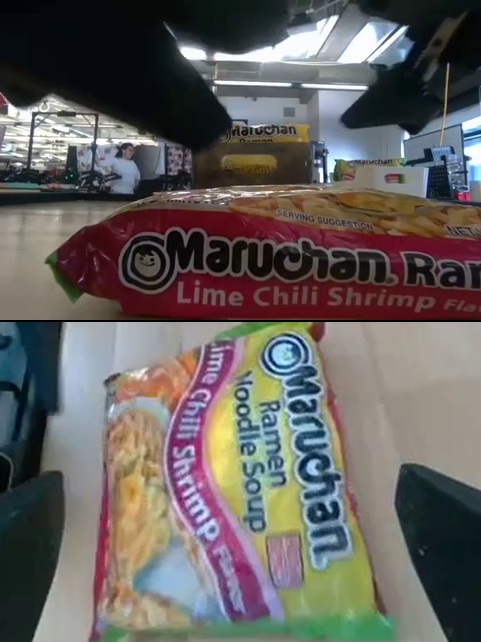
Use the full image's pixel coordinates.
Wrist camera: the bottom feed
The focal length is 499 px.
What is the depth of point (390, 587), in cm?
17.2
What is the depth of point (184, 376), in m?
0.224
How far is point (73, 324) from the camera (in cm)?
35.0
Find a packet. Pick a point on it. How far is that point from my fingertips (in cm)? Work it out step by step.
Where the fingertips would meet: pixel (227, 495), depth ≈ 10.9 cm
Packet: pixel (221, 462), depth ≈ 19.2 cm
Forward = object depth − fingertip depth = 19.2 − 10.9 = 8.3 cm
Right of the fingertips ≈ 0.6 cm
Down from the fingertips ≈ 0.1 cm
Straight-line distance = √(forward² + right² + down²) = √(8.3² + 0.6² + 0.1²) = 8.3 cm
